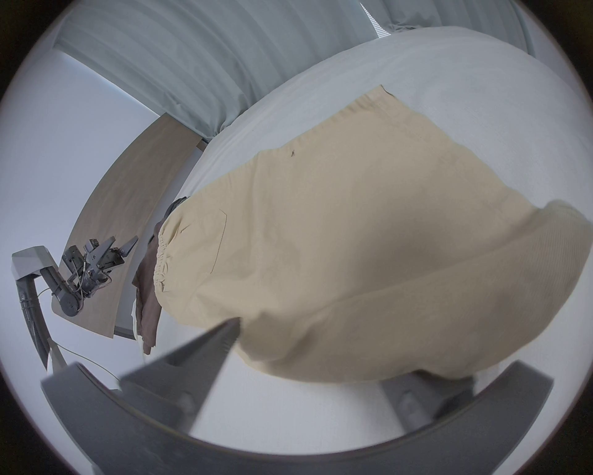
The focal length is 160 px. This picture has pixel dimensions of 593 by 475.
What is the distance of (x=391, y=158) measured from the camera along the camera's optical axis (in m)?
0.113

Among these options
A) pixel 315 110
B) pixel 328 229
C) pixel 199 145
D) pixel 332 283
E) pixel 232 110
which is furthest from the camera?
pixel 199 145

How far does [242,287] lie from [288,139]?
9.39 inches

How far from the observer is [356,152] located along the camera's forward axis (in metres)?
0.139

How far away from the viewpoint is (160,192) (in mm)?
800

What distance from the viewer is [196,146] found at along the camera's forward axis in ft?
3.454

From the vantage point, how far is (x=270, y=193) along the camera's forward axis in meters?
0.169

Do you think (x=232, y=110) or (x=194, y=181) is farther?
(x=232, y=110)

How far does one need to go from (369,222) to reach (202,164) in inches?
35.50

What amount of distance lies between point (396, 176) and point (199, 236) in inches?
10.90

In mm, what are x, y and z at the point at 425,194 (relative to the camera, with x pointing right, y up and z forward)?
(87, 30, 88)

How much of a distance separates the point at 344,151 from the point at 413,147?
6.8cm

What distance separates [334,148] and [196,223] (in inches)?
9.78

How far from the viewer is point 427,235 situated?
80mm

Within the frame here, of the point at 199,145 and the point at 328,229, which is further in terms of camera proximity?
the point at 199,145

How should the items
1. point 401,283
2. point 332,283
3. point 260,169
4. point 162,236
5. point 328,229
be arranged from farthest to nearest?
point 162,236, point 260,169, point 328,229, point 332,283, point 401,283

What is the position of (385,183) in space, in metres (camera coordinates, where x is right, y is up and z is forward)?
(0.069, 0.042, 0.109)

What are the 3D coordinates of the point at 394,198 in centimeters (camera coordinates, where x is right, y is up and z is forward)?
(7.0, 2.8, 10.2)

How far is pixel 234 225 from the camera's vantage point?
196mm

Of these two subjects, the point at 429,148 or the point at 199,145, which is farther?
the point at 199,145

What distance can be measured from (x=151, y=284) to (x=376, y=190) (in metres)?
0.556

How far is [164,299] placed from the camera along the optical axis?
202mm

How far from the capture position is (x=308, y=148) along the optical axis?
0.585 ft
